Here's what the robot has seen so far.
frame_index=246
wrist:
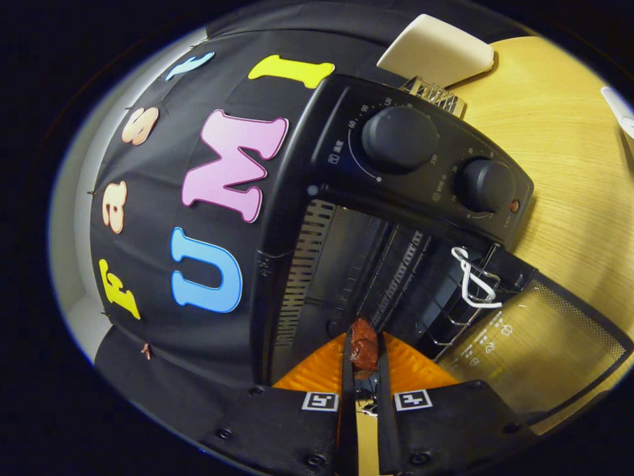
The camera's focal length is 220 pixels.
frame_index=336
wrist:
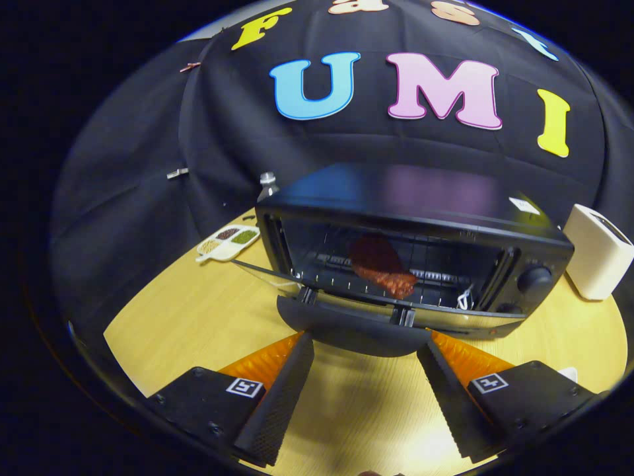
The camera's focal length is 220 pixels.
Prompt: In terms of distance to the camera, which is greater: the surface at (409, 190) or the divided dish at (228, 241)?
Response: divided dish at (228, 241)

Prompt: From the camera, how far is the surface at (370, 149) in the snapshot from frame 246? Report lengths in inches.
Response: 3.4

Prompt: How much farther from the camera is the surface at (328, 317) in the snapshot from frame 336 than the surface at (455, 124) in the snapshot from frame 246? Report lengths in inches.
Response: 2.0

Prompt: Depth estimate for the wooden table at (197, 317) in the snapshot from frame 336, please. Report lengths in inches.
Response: 12.7

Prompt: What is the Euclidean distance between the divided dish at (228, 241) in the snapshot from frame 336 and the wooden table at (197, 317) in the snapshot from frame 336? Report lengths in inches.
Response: 9.8

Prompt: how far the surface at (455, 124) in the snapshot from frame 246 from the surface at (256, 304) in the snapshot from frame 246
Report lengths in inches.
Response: 6.6

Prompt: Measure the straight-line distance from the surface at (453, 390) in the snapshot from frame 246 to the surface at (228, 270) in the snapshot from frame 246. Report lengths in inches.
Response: 29.2

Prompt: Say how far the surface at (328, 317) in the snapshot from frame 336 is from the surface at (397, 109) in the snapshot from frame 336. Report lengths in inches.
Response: 26.5

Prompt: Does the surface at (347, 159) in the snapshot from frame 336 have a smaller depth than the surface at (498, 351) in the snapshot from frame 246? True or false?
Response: false

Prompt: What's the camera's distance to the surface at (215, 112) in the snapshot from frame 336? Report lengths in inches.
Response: 26.4

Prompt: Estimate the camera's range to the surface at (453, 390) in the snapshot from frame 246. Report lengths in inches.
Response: 2.0

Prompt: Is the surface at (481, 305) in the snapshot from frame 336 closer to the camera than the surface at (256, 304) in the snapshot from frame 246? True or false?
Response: false

